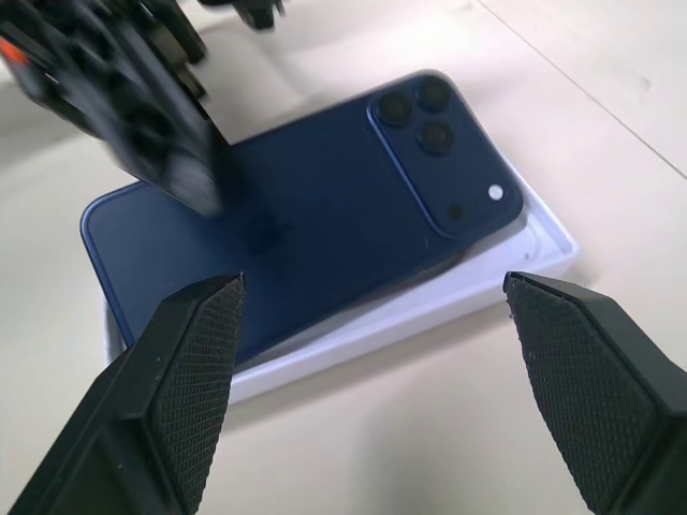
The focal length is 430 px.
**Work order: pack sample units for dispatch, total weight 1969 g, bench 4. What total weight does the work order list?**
1969 g

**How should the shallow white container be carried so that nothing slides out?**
keep it level and move slowly

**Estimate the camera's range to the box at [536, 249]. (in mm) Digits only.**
173

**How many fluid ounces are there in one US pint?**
16 fluid ounces

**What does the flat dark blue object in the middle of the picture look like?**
a smartphone

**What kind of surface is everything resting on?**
It is a smooth, pale, off-white surface.

